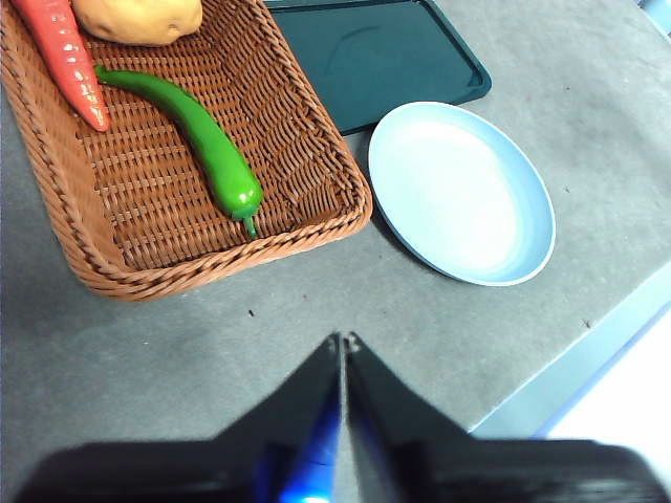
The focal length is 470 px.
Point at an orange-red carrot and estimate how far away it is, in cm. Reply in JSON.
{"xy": [66, 53], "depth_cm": 32.2}
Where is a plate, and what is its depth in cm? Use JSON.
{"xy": [524, 263], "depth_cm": 43.8}
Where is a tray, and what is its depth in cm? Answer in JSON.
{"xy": [460, 79], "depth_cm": 54.8}
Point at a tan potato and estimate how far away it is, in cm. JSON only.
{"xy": [142, 16], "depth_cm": 35.4}
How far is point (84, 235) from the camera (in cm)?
25.4
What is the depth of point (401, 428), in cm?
8.1
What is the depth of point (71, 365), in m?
0.281
